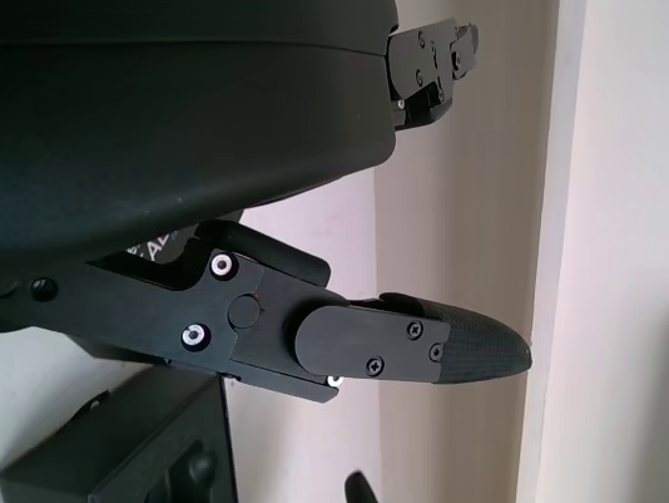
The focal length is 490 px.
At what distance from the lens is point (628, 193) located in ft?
1.282

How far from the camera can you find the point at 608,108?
0.376m

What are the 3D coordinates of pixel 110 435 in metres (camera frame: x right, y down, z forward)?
(-0.057, 0.047, 0.125)

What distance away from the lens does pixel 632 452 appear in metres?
0.448

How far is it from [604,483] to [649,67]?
37.8 centimetres

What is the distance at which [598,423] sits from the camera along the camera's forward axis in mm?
442

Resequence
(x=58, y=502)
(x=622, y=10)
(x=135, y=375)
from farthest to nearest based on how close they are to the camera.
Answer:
(x=622, y=10) > (x=135, y=375) > (x=58, y=502)

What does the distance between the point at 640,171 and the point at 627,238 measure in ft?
0.183

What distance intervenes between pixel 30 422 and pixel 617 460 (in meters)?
0.502

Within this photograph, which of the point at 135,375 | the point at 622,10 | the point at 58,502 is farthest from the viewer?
the point at 622,10

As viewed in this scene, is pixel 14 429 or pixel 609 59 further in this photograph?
pixel 609 59

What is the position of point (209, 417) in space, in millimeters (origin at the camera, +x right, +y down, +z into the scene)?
(-37, 50, 147)

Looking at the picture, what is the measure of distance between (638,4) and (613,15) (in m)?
0.019

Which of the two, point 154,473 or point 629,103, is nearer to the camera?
point 154,473

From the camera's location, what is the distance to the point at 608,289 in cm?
41.1

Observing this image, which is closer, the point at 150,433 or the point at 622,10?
the point at 150,433

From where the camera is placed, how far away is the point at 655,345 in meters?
0.421

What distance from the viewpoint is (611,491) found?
0.459 meters

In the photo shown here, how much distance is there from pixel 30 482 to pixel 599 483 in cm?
50.7

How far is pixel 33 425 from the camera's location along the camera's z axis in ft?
0.411

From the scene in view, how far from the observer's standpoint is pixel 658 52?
0.365 m

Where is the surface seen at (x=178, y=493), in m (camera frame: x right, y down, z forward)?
(-0.044, 0.069, 0.138)
